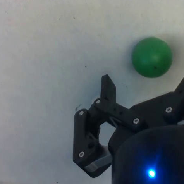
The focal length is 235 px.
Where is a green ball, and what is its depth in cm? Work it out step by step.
Pixel: (152, 57)
Edge pixels: (131, 57), (172, 57)
Size in the image = 172 - 131 = 41 px
Real size ≈ 4.3 cm
Distance from the camera = focal length * real size / size in the image = 235 * 4.3 / 41 = 24.6 cm
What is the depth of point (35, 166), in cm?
43.4
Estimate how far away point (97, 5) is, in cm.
24.2
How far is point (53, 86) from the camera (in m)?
0.312
